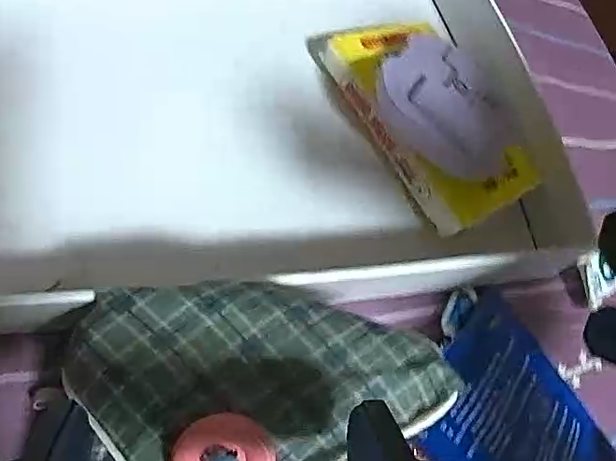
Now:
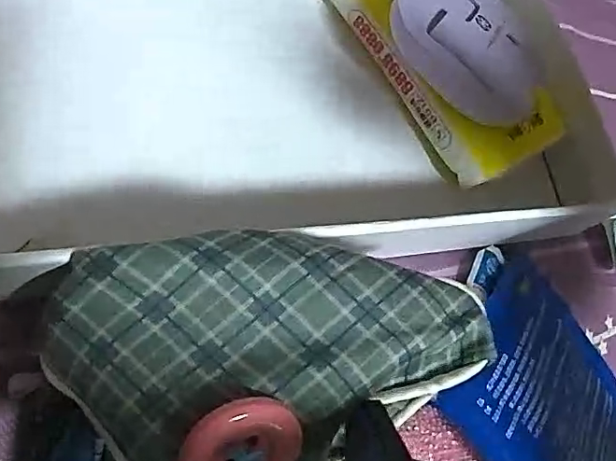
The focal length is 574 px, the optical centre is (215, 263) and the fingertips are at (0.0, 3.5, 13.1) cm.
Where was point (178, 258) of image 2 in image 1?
[183, 301]
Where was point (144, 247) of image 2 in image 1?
[157, 291]
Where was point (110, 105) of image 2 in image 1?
[126, 162]
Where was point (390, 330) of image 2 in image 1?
[353, 371]
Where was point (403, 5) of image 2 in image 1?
[387, 72]
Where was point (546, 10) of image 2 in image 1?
[524, 71]
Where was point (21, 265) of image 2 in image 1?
[52, 302]
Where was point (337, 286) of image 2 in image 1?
[312, 333]
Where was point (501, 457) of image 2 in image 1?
out of view
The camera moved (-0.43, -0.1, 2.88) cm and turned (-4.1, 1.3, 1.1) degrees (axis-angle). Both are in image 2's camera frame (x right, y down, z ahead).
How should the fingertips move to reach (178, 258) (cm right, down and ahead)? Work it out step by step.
In image 1: (183, 301)
Lens distortion: small
With the camera's turn undone = (183, 301) rotated by (4.1, -1.3, -1.1) degrees = (170, 261)
Parallax in x = 170 - 178 = -8 px, too small to triangulate
Depth ≈ 11.5 cm
Right of the camera = (x - centre x) * depth / focal length = (178 - 215) * 11.5 / 574 = -0.7 cm
Down from the camera = (y - centre y) * depth / focal length = (258 - 263) * 11.5 / 574 = -0.1 cm
Offset = (right, down, depth) - fingertips = (-0.7, -0.1, 11.5) - (0.0, 3.5, 13.1) = (-0.7, -3.6, -1.6) cm
Would closing now pinch that exact spot? no
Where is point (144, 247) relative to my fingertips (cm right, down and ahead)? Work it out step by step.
In image 1: (157, 291)
Lens distortion: small
With the camera's turn undone = (157, 291) rotated by (4.1, -1.3, -1.1) degrees = (144, 251)
Parallax in y = 251 - 247 = 4 px, too small to triangulate
Depth ≈ 11.6 cm
Right of the camera = (x - centre x) * depth / focal length = (144 - 215) * 11.6 / 574 = -1.4 cm
Down from the camera = (y - centre y) * depth / focal length = (247 - 263) * 11.6 / 574 = -0.3 cm
Offset = (right, down, depth) - fingertips = (-1.4, -0.3, 11.6) - (0.0, 3.5, 13.1) = (-1.4, -3.8, -1.5) cm
Would closing now pinch that exact spot? no
